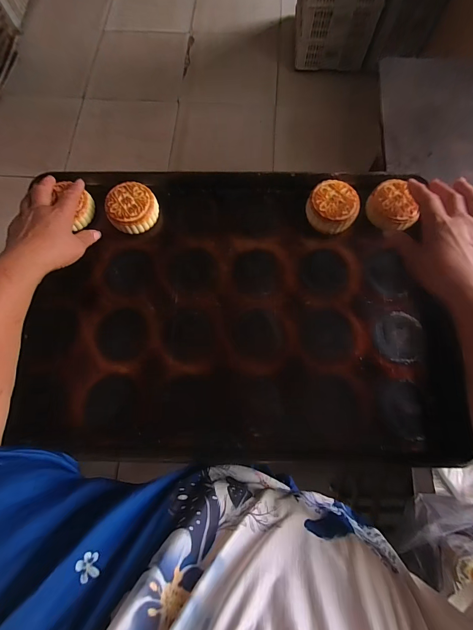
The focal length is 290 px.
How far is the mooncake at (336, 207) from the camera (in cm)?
42.7
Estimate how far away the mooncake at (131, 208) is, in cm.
43.2
